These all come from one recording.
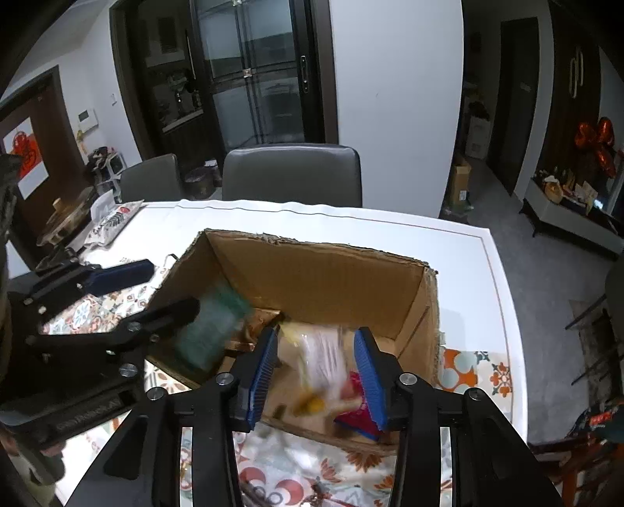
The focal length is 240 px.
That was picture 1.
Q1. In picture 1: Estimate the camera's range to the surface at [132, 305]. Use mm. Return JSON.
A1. {"value_mm": 371}

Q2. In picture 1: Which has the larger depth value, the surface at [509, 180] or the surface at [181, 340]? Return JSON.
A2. {"value": "surface at [509, 180]"}

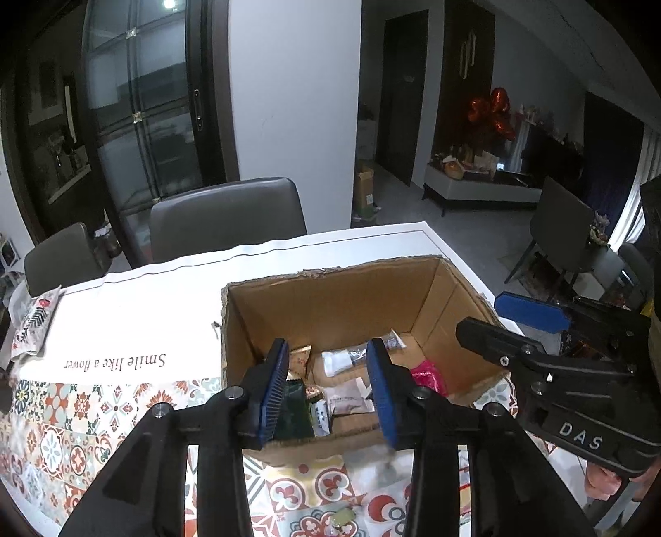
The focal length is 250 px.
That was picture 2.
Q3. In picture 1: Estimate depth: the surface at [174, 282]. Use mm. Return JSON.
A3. {"value_mm": 206}

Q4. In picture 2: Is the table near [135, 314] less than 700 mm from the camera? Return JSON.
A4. {"value": true}

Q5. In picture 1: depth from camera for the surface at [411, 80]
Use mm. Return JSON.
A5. {"value_mm": 771}

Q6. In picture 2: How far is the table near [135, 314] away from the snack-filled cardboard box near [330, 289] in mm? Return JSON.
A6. {"value_mm": 387}

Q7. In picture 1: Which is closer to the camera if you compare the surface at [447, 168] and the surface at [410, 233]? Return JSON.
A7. {"value": "surface at [410, 233]"}

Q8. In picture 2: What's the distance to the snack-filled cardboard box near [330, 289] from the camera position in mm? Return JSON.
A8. {"value_mm": 254}

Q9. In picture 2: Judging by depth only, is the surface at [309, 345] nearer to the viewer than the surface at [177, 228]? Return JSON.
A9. {"value": true}

